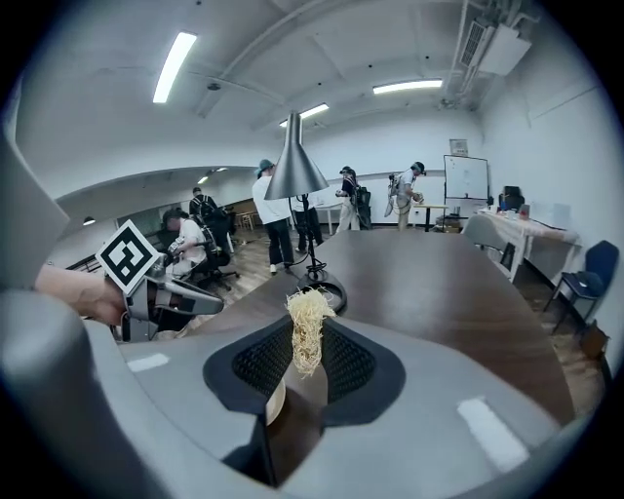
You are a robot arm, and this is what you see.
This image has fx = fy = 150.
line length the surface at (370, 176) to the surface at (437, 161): 1.58 metres
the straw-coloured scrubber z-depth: 0.10 metres
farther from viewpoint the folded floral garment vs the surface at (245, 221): Not in view
